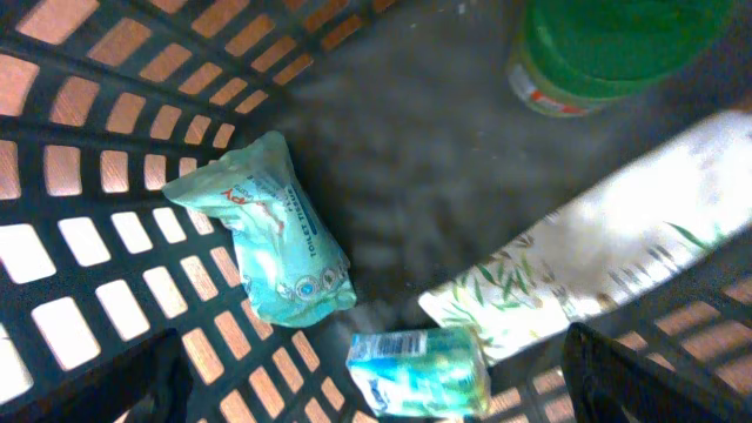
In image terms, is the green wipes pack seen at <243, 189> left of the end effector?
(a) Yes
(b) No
(a) Yes
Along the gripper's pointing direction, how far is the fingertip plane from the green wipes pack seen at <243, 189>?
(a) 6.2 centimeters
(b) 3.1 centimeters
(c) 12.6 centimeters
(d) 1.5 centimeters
(c) 12.6 centimeters
